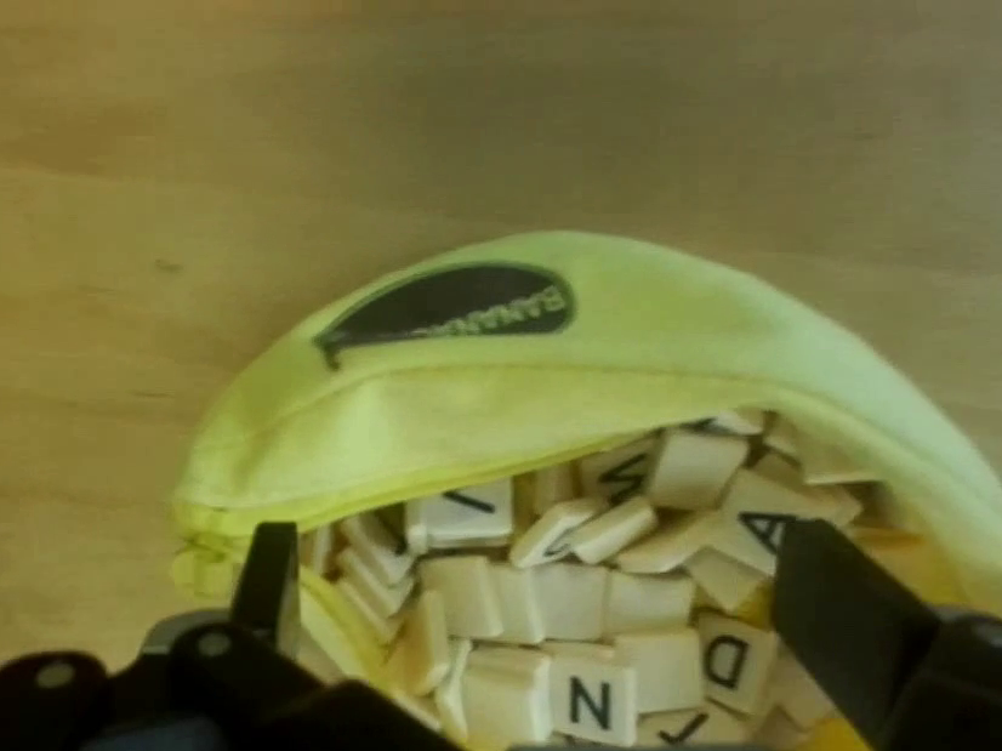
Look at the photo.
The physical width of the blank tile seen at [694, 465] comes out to 0.7 in.
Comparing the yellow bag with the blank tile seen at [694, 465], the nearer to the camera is the yellow bag.
